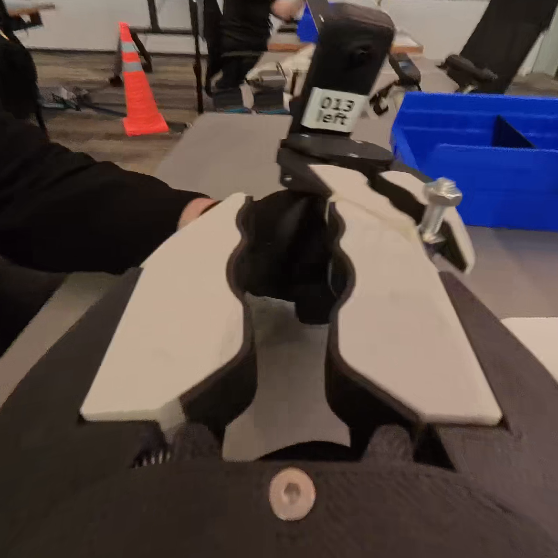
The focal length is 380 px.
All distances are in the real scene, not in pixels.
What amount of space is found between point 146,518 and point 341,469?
2.6cm

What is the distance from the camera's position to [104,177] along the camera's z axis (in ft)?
1.171

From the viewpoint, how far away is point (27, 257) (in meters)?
0.369

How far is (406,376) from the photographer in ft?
0.237

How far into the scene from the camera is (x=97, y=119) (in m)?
2.930

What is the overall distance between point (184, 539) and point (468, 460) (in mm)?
41

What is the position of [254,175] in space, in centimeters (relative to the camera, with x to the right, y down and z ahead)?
(-3.4, -15.3, 53.8)

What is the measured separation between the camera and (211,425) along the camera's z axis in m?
0.078

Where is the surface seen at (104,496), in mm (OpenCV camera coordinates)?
(-22, 27, 55)

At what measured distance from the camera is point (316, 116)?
0.821 ft

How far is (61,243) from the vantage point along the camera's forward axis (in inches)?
14.04

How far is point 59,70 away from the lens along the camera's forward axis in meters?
4.054

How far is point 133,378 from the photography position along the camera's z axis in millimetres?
73

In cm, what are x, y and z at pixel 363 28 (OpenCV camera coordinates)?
(5.0, -14.7, 20.3)
